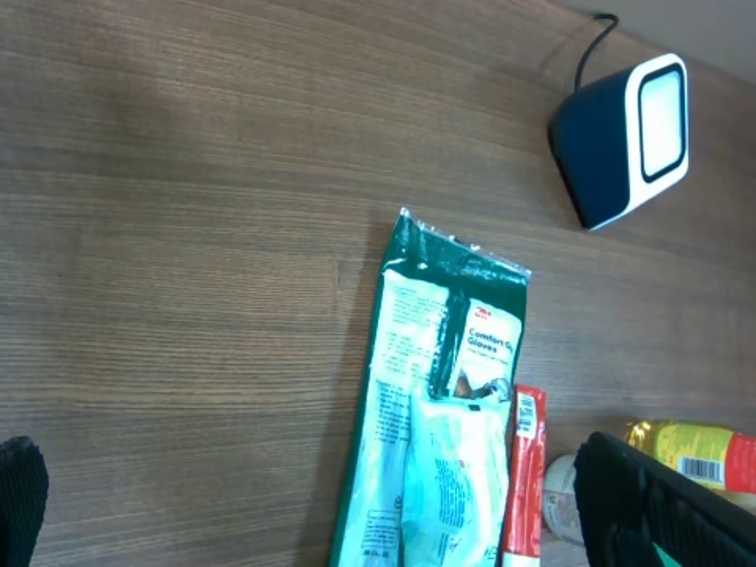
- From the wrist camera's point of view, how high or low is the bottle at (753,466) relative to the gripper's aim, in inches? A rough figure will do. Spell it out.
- Down: eight inches.
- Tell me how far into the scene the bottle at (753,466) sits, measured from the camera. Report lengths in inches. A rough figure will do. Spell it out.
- Fourteen inches.
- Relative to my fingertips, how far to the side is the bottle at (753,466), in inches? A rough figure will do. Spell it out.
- Right: twelve inches.
